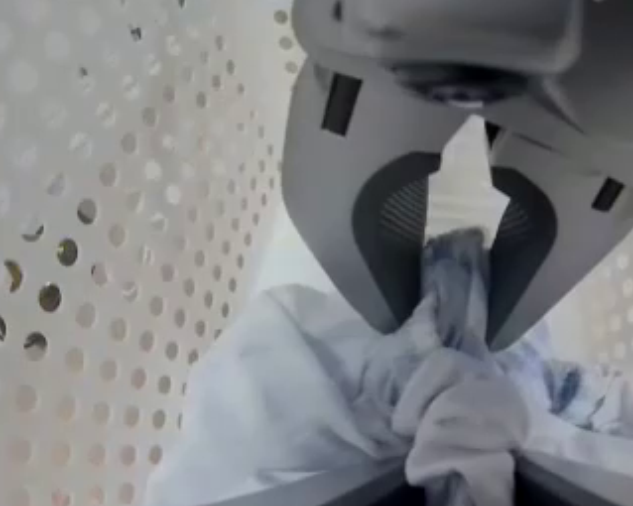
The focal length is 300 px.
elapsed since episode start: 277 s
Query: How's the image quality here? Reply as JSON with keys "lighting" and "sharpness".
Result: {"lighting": "bright", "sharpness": "slightly soft"}
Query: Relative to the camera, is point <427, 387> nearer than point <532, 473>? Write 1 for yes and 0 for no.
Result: 0
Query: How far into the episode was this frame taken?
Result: It was taken 277 s after the episode started.
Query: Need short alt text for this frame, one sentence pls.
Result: A grey gripper pinches bunched white and bluish fabric inside a perforated white basket.
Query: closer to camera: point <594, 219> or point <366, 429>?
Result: Weighing point <594, 219> against point <366, 429> for camera distance, the nearer is point <594, 219>.
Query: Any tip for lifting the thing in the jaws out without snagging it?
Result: Keep a firm grip on the bunched fabric and lift slowly so the loose folds clear the sides.
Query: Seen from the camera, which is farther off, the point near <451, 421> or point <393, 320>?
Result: Of the two, the point near <451, 421> and point <393, 320>, the farther is point <393, 320>.
